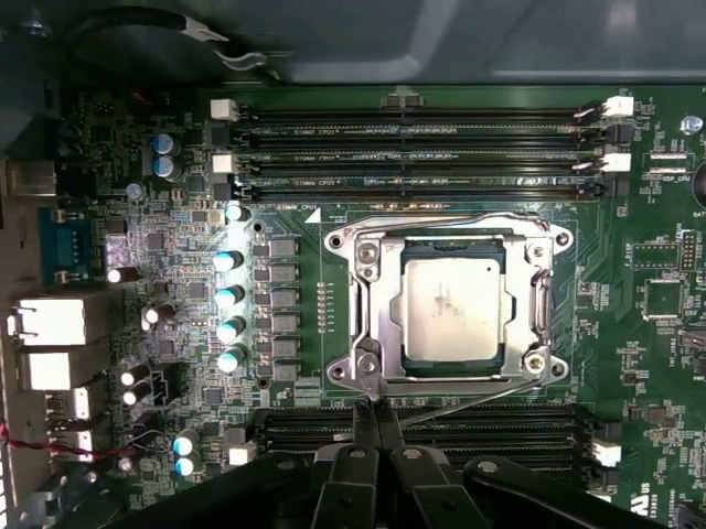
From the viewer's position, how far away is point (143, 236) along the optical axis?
18.1 cm

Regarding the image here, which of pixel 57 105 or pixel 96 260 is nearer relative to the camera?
pixel 57 105

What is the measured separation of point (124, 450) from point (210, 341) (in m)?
0.057

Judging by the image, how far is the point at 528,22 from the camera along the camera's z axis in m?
0.128

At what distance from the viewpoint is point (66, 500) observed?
172 mm

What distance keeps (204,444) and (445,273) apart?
4.99 inches

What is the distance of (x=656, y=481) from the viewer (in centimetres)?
19.3

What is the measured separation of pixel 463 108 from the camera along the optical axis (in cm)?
17.5

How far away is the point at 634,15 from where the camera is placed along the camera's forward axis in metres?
0.126

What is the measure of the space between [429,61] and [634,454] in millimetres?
188

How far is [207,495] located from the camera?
0.292 ft

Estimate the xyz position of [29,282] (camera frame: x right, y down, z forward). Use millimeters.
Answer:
(-120, 4, 161)

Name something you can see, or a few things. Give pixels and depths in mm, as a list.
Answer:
- cpu cover [373, 311]: 179 mm

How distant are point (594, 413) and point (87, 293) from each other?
0.206 m

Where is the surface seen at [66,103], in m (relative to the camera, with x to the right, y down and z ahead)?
(-0.115, -0.069, 0.174)

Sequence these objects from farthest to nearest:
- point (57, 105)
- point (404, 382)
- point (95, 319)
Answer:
point (404, 382) → point (95, 319) → point (57, 105)

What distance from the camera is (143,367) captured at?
0.598ft
